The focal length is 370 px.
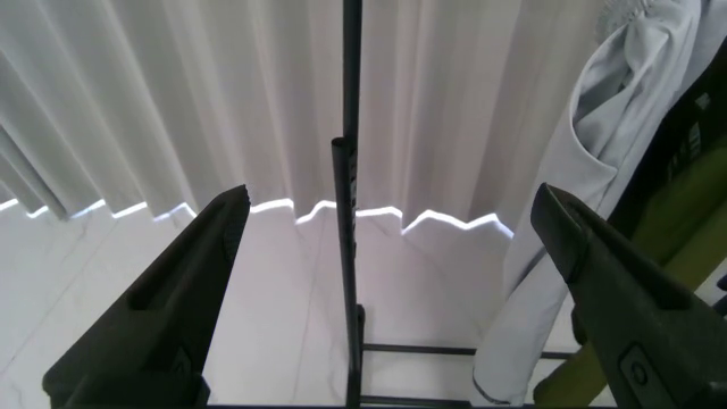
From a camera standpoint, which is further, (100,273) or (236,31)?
(100,273)

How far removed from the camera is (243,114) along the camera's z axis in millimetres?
1171

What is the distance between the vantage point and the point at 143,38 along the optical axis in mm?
1000

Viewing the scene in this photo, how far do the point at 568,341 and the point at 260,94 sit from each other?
1183 millimetres

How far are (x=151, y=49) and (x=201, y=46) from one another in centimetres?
14.2

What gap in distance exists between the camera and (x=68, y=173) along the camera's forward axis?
1296 mm

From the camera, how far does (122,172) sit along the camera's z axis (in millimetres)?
1307

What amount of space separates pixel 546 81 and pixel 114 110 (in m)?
1.319

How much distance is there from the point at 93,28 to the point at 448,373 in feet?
4.425

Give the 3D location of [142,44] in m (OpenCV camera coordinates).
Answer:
(-0.619, -0.454, 1.014)

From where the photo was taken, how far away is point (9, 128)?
116.8 centimetres

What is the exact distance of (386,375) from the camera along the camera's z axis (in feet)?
3.300

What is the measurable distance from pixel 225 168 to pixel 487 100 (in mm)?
920

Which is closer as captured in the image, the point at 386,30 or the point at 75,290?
the point at 386,30

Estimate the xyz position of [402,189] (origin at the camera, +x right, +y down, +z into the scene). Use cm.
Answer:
(14.0, -6.2, 131.1)

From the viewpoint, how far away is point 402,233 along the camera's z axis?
138.7cm

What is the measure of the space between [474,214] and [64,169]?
4.953 ft

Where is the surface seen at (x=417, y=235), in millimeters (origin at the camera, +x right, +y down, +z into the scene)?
(203, 109, 1379)

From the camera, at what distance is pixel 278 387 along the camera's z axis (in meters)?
0.981

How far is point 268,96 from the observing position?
110.0 centimetres

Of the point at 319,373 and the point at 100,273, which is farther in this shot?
the point at 100,273
